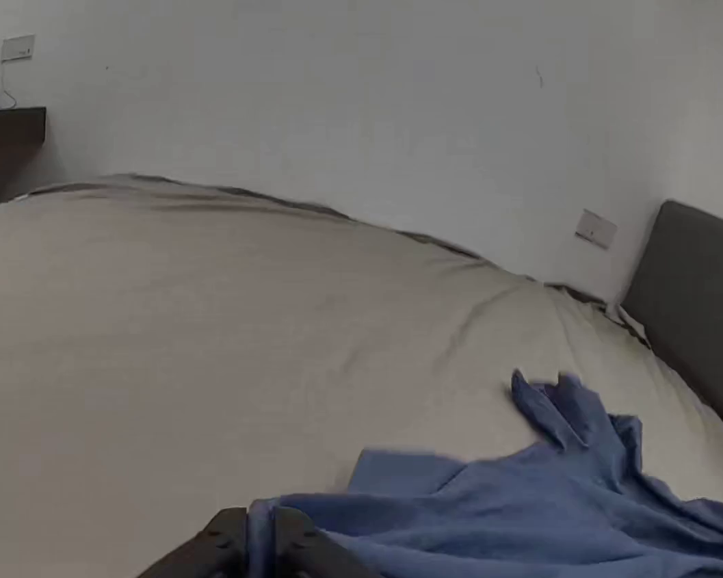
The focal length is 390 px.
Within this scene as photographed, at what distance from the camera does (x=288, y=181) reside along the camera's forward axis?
1.212 metres

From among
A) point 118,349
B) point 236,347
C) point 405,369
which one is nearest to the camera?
point 118,349

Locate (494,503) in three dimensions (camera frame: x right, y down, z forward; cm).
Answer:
(11.7, 16.5, 27.7)

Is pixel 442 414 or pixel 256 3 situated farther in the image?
pixel 256 3

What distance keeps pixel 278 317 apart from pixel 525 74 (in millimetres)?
1160

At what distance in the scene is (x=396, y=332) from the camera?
574 millimetres

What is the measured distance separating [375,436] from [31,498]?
291 mm

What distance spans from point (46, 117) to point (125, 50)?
402mm

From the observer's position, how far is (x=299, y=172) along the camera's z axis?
120.3 centimetres

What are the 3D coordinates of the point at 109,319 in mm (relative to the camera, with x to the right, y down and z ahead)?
(-285, 28, 380)

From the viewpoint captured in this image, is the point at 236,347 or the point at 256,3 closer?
the point at 236,347

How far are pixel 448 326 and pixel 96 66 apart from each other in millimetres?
1353

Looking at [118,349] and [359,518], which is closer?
[359,518]

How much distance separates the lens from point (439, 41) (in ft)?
3.499

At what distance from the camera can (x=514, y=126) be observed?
1172 millimetres

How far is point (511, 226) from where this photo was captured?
51.02 inches

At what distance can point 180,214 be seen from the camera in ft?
2.725

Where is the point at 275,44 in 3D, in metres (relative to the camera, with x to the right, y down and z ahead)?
(-0.212, -0.763, 1.045)

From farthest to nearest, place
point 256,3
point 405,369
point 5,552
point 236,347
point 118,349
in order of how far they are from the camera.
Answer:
1. point 256,3
2. point 405,369
3. point 236,347
4. point 118,349
5. point 5,552

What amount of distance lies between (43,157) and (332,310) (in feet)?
4.388

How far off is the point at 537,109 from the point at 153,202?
119.7 cm

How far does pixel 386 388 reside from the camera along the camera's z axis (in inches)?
16.83

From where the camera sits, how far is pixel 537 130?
3.863ft
